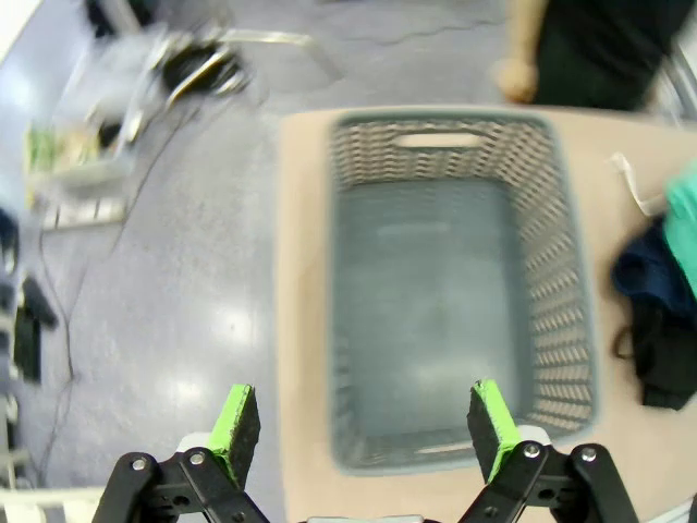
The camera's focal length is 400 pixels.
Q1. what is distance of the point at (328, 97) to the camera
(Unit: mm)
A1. about 1514 mm

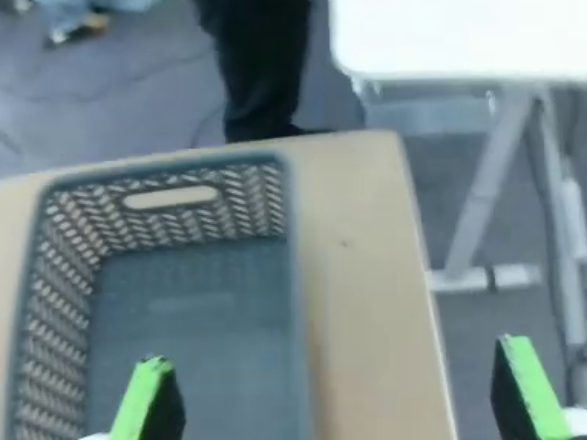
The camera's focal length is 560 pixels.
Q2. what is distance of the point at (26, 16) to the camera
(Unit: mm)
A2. about 2329 mm

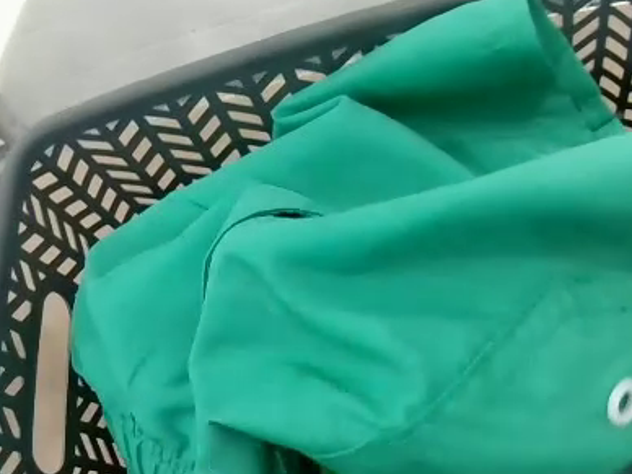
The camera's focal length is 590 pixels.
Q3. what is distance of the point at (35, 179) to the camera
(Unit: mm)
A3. about 255 mm

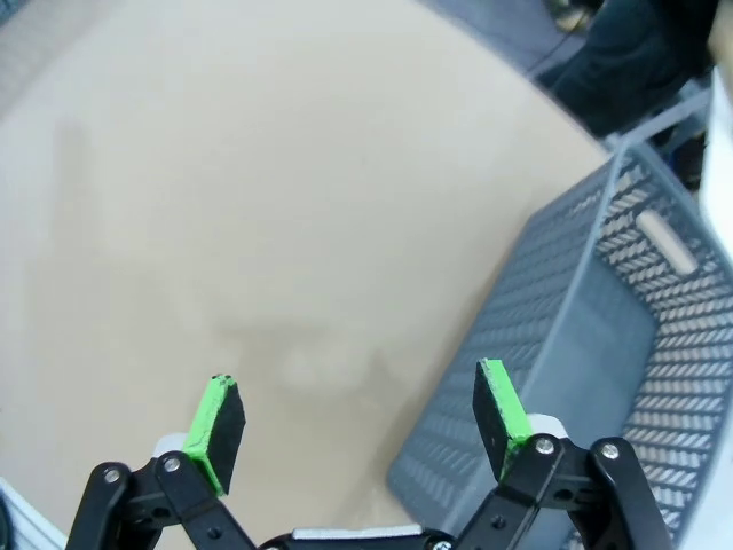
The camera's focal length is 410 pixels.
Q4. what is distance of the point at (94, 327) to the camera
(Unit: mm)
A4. about 255 mm

